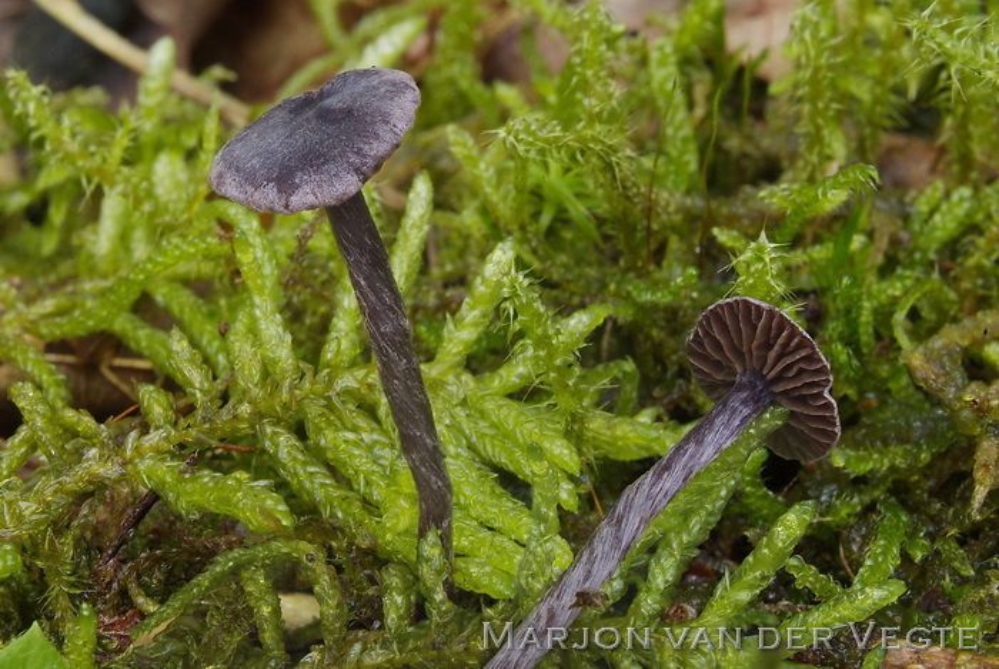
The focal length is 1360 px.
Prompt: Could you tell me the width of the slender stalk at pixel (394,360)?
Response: 0.003 meters

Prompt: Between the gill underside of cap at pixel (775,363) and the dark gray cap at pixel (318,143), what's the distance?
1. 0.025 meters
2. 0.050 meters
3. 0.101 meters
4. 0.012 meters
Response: 2

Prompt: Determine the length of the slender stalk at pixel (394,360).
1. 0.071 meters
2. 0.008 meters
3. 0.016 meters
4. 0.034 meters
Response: 4

